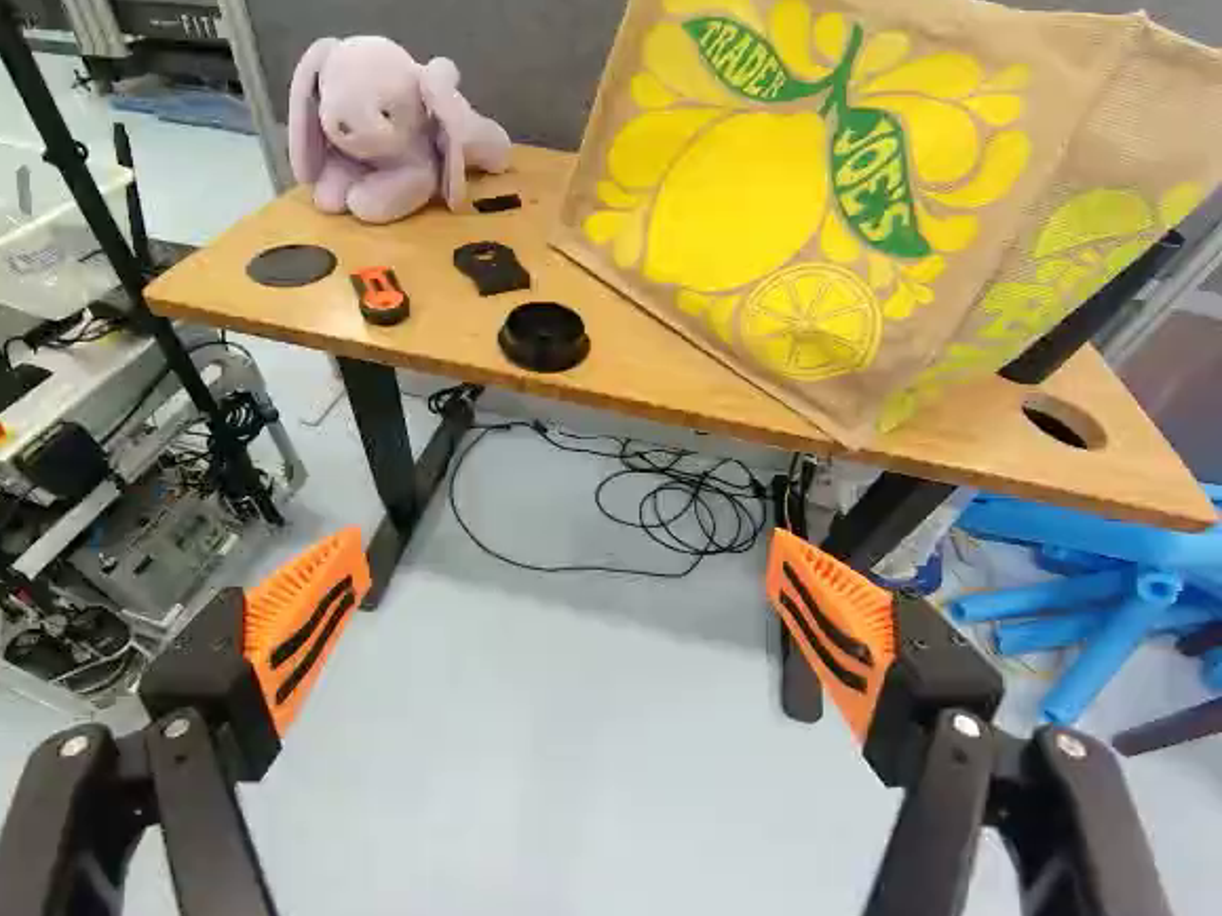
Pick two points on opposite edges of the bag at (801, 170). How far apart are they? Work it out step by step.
Actual size ~ 45.3 cm
Edges: (593, 106), (1119, 268)
Apparent size = sqrt((1119 - 593)**2 + (268 - 106)**2) = 550 px
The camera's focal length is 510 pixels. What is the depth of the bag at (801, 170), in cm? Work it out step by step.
Distance = focal length * actual size / apparent size = 510 * 45.3 / 550 = 42.0 cm
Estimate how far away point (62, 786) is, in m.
0.092
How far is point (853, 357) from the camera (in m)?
0.407
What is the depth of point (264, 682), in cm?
12.0
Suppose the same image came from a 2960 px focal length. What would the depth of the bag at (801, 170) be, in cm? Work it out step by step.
Distance = focal length * actual size / apparent size = 2960 * 45.3 / 550 = 243.8 cm
